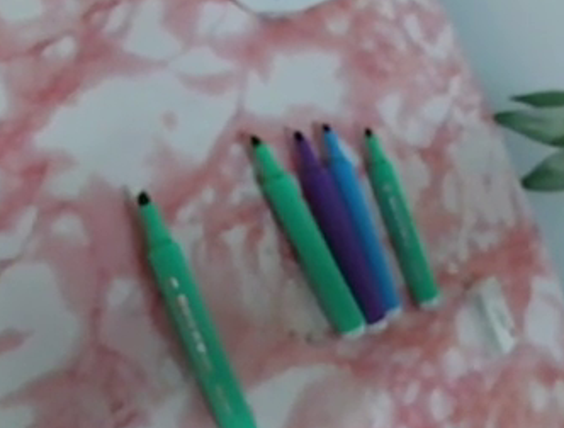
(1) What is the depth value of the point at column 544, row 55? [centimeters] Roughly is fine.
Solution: 67 cm
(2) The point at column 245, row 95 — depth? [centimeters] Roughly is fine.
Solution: 40 cm
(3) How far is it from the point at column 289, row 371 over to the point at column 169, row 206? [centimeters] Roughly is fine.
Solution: 10 cm
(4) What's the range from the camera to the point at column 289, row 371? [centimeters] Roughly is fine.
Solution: 36 cm
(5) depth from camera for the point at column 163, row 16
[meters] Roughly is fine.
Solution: 0.37 m
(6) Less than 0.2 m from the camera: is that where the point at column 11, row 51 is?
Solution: nope
